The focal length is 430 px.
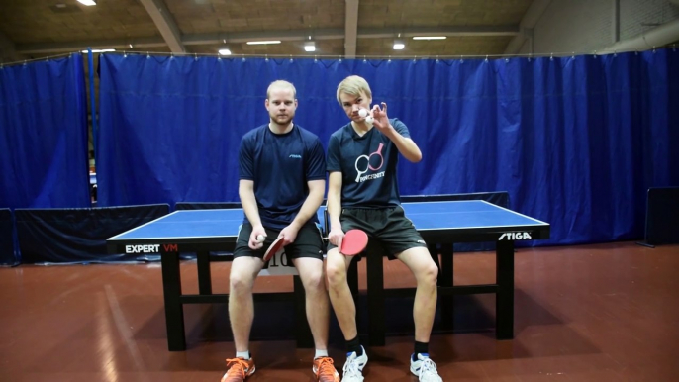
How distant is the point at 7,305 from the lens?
12.4 ft

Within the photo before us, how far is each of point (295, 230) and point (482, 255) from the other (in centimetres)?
339

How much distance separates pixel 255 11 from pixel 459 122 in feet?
19.2

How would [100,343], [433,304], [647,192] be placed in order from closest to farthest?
[433,304]
[100,343]
[647,192]

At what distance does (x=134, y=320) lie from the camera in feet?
11.1

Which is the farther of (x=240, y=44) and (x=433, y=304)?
(x=240, y=44)

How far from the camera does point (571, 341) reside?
280 cm

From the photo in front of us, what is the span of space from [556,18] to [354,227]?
874 cm

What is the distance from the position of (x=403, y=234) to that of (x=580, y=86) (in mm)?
4113

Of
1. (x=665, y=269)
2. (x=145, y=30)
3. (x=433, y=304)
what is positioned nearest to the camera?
(x=433, y=304)

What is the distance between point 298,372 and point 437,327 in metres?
1.14

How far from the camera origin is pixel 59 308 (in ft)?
12.1

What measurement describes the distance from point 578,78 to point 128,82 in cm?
544

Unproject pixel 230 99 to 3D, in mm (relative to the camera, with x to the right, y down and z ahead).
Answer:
(-1315, -1100, 5207)

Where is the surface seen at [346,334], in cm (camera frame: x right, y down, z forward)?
(4, 81, 244)

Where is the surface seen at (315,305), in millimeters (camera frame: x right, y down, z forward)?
(-138, 650, 2463)

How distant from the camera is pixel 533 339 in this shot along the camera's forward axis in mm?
2857

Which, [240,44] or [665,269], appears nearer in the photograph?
[665,269]

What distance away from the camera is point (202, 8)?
9.13 metres

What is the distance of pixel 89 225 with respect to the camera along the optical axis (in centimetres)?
511

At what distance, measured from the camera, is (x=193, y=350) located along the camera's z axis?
2.86 metres

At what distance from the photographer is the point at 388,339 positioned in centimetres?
294

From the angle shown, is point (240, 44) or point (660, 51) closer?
point (660, 51)
